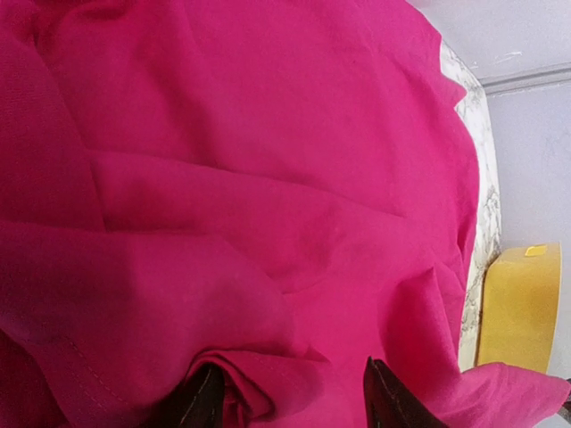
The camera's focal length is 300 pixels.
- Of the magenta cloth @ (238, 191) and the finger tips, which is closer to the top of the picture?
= the magenta cloth @ (238, 191)
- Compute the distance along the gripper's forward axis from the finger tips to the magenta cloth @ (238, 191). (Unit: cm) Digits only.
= 4.1
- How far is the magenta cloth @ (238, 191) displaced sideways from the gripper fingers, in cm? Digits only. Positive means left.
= 2.0
